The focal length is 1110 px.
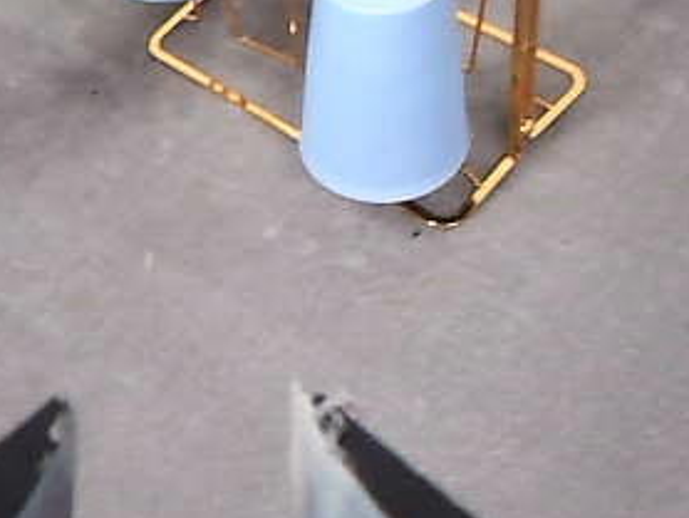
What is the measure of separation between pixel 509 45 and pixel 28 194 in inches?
11.00

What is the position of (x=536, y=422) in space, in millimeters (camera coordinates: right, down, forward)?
(83, 72, 512)

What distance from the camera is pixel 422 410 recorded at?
51.8 centimetres

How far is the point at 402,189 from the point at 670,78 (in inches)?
7.28

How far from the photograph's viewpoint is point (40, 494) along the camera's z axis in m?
0.103

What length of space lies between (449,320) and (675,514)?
0.126 metres

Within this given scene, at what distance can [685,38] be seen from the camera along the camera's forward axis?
24.75 inches

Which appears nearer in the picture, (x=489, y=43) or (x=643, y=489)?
(x=643, y=489)

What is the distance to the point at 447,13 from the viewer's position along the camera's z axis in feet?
1.515

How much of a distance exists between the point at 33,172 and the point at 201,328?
14.6cm

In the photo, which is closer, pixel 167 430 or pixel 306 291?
pixel 167 430

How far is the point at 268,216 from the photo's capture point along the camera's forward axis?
0.583 m

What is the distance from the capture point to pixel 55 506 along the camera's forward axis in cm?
11.3

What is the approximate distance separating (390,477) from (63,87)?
1.878 feet

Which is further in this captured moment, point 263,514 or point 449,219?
point 449,219

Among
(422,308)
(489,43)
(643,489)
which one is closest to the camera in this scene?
(643,489)

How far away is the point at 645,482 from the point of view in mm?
495

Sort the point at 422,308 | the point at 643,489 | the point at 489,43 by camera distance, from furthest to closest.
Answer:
the point at 489,43 → the point at 422,308 → the point at 643,489

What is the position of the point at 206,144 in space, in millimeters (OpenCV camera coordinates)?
(-76, -63, 613)

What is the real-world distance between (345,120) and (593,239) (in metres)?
0.148

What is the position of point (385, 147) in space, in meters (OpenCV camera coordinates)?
(0.018, -0.049, 0.495)

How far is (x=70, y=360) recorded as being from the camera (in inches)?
21.32

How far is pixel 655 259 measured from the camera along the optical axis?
55.3cm
